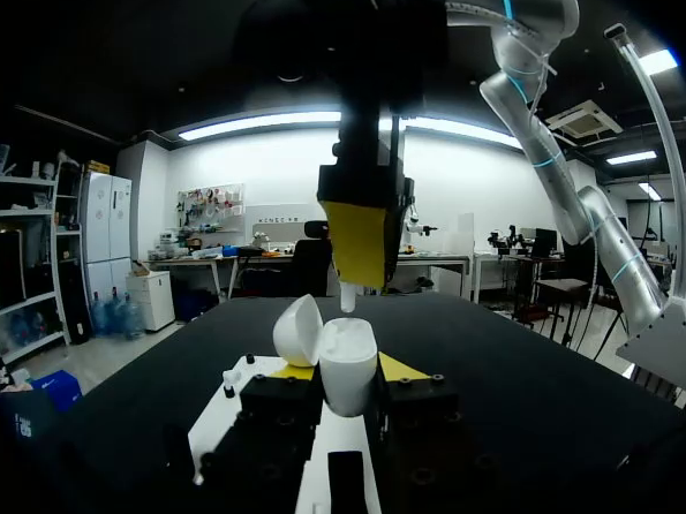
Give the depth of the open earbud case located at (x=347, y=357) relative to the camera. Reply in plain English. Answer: About 0.09 m.
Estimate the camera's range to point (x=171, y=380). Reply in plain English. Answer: The camera is 0.23 m from point (x=171, y=380).
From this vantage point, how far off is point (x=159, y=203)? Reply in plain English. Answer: The camera is 2.93 m from point (x=159, y=203).
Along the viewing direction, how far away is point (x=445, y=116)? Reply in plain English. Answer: It's roughly 2.57 m from the lens.
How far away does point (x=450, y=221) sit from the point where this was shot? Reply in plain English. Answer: I'd estimate 3.11 m.
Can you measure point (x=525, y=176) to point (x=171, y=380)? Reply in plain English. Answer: Best guess: 4.66 m.
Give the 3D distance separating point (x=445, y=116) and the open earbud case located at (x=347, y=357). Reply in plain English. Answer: 3.37 m
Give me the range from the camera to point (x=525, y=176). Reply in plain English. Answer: 3.12 m from the camera.
